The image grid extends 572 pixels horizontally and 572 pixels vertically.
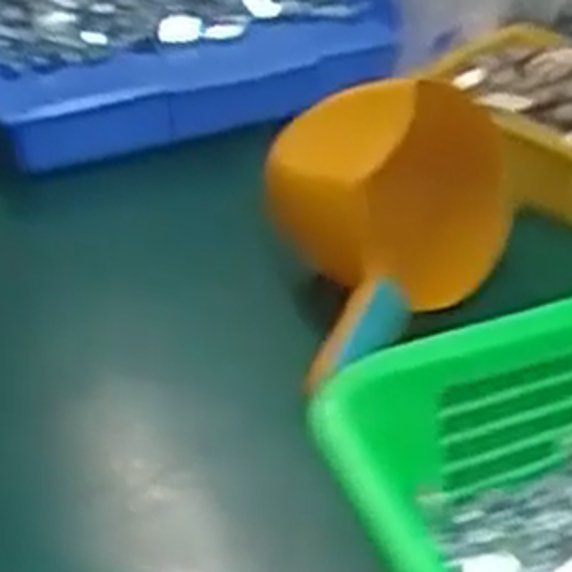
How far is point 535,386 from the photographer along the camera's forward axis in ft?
1.78

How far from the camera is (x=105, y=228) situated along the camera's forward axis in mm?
785

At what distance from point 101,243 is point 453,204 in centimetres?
18.8

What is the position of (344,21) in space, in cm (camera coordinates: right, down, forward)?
(4.0, -17.5, 97.4)

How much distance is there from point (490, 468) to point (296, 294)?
0.727ft

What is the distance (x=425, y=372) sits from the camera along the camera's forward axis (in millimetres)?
522

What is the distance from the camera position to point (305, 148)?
715 mm

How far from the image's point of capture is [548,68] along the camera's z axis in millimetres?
813

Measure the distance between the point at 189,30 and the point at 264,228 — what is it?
0.26 m

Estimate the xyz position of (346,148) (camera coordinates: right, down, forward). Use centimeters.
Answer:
(2.9, -6.5, 68.9)

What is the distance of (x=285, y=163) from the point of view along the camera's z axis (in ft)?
2.40

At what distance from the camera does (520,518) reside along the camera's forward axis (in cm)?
52.7

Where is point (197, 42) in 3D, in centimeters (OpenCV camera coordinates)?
(-5.7, -15.8, 96.4)

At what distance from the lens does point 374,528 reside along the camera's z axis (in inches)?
17.37

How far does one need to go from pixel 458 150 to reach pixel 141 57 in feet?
0.94

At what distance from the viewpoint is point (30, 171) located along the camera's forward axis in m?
0.84

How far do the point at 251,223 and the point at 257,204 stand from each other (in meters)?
0.01

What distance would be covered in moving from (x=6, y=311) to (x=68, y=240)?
5.5cm
